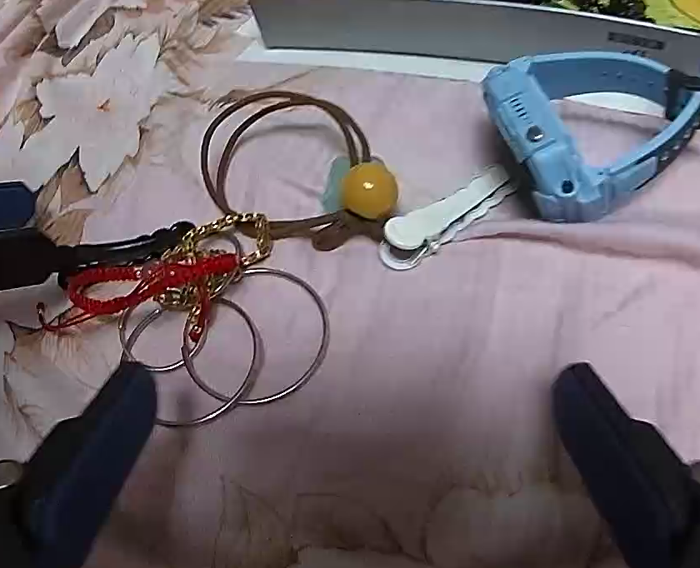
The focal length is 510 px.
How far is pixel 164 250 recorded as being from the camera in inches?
6.62

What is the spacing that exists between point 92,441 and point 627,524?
0.305 ft

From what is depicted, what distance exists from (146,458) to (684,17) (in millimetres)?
305

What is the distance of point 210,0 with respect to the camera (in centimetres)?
26.0

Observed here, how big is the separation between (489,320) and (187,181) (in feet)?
0.400

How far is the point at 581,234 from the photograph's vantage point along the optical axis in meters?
0.146

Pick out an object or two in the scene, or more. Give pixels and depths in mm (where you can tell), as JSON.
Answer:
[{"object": "yellow bead", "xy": [368, 187], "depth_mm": 151}, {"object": "grey metal tray", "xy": [572, 33], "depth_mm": 169}, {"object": "red woven cord bracelet", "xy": [152, 283]}, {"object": "light blue watch", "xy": [572, 146], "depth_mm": 130}, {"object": "gold chain", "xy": [227, 233]}]

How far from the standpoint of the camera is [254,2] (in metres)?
0.221

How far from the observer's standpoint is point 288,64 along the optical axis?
0.750 feet

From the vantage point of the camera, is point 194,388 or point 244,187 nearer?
point 194,388

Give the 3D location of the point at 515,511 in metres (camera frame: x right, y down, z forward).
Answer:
(0.038, 0.055, 0.109)

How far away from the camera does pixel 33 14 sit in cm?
29.5

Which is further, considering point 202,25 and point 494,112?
point 202,25

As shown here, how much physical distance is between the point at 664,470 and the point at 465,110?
0.155 m

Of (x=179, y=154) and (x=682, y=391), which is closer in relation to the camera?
(x=682, y=391)

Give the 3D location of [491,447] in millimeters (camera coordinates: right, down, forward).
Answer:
(34, 41, 119)

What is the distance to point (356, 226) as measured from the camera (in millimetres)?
163

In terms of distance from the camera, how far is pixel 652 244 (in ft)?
0.450
